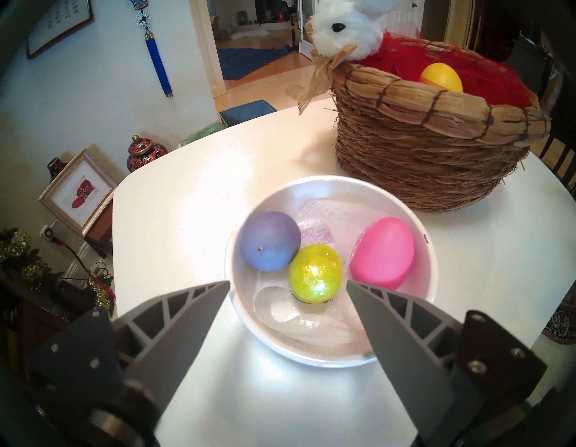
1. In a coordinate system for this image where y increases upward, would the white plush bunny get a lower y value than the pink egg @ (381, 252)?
no
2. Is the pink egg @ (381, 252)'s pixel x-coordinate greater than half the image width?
yes
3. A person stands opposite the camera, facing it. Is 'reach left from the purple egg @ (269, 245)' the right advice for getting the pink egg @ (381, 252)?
yes
